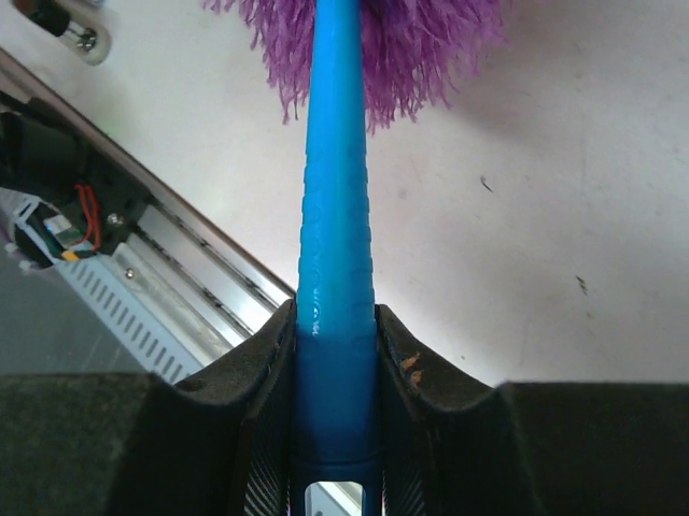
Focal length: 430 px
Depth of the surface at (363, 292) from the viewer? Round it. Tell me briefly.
0.11 metres from the camera.
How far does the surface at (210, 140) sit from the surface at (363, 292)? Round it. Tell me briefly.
Around 0.29 metres.
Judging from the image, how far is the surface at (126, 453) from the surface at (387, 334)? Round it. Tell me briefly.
~0.08 metres
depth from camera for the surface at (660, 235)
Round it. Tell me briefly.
The depth is 0.24 metres.
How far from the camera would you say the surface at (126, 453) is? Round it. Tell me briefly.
Approximately 0.03 metres.
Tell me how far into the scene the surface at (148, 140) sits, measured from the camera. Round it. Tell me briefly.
Around 0.38 metres.
